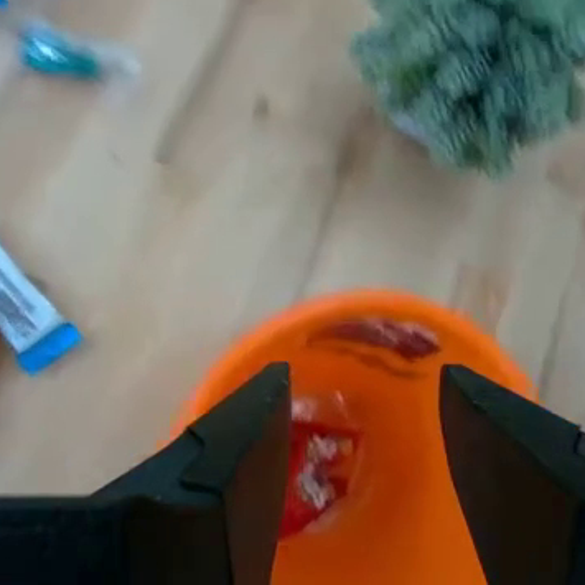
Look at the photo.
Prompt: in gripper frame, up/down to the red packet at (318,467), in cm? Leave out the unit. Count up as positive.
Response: -14.9

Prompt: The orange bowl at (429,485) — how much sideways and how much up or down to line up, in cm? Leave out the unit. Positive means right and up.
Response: +5.0, -14.5

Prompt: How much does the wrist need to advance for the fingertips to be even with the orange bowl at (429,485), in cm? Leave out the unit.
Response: 14.5

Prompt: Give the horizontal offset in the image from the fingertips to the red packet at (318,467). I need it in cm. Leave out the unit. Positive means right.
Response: -1.1

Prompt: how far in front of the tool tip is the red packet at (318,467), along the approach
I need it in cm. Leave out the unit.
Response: 16.6

